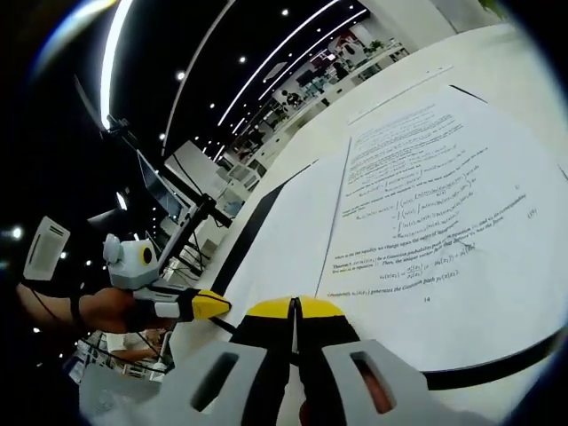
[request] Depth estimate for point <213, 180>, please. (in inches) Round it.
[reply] Around 167 inches.
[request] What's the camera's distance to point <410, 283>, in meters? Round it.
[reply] I'd estimate 0.07 meters.
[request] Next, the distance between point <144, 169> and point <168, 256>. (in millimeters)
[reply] roughly 298 millimeters
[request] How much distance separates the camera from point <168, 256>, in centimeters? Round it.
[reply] About 42 centimeters.
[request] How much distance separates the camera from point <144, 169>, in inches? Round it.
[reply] Somewhere near 18 inches.
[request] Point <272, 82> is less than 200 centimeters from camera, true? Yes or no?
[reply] No
